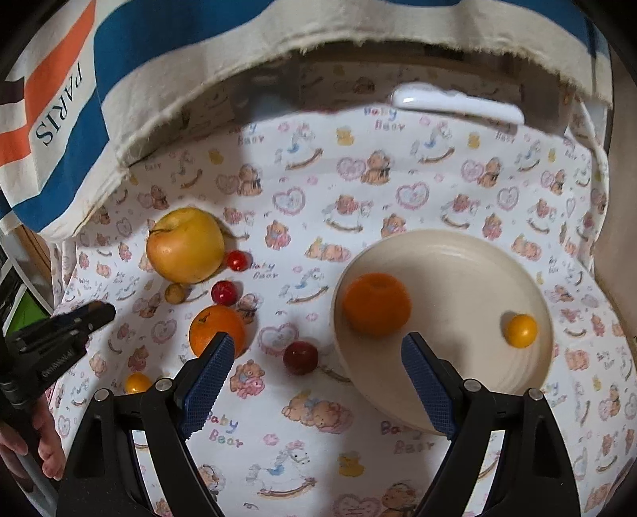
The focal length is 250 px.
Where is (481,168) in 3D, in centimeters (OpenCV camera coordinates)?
(17.5, -9.9, 20.8)

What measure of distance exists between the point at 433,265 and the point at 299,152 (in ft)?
0.56

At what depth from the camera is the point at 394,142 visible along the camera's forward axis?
206mm

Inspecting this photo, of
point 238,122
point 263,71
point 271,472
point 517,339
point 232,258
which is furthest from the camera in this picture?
point 232,258

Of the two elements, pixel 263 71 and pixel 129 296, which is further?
pixel 129 296

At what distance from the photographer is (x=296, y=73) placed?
20.2cm

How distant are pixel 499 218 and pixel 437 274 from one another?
5.23 inches

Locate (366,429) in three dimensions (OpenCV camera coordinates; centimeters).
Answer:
(3.2, 11.5, 13.3)

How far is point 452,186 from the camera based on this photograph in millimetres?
229

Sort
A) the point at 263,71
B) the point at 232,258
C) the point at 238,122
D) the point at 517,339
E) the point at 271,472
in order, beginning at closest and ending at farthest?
the point at 271,472 → the point at 517,339 → the point at 263,71 → the point at 238,122 → the point at 232,258

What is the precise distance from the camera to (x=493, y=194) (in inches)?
8.96

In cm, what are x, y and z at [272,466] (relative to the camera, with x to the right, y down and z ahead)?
(-3.1, 13.9, 11.8)

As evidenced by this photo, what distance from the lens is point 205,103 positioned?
0.28 meters

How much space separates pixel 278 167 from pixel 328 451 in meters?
0.25

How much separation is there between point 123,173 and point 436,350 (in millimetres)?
312

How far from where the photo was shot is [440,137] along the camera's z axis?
195mm

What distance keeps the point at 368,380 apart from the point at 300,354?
5.2cm

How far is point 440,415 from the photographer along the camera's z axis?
64 mm

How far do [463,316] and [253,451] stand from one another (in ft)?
0.65

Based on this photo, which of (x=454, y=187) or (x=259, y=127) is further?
(x=454, y=187)

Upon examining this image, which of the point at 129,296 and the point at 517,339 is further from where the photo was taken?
the point at 129,296

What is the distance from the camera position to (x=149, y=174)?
9.35 inches

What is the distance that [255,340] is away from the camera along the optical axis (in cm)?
20.0
